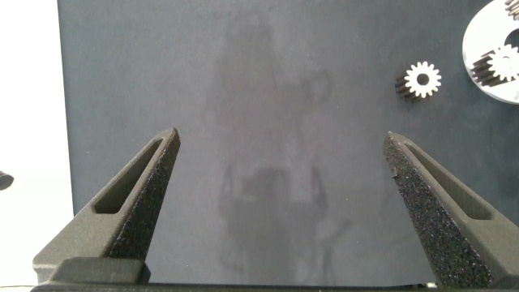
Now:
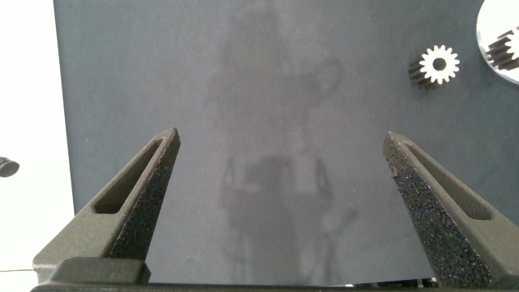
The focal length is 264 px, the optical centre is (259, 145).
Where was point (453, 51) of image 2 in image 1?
[435, 67]
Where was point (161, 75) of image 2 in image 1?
[161, 89]
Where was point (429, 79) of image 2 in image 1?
[414, 93]
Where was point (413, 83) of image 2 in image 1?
[399, 96]
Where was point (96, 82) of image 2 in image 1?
[99, 96]
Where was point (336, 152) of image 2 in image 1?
[328, 162]
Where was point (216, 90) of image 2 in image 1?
[214, 104]
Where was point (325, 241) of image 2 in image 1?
[320, 249]
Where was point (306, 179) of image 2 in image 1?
[301, 189]
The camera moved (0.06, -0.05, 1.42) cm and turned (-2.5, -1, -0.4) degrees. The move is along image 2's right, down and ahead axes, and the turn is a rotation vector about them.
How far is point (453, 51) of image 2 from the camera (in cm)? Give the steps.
In image 1: (435, 67)
Lens distortion: small
Without the rotation = (435, 67) rotated by (2.5, 1, 0.4) degrees = (445, 55)
Disparity in x = 445 − 453 = -8 px, too small to triangulate
Depth by eye ≈ 31.3 cm
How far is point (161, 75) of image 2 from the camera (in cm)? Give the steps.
In image 1: (161, 89)
Lens distortion: small
Without the rotation = (161, 89) rotated by (2.5, 1, 0.4) degrees = (166, 77)
Disparity in x = 166 − 161 = 5 px, too small to triangulate
Depth by eye ≈ 32.8 cm
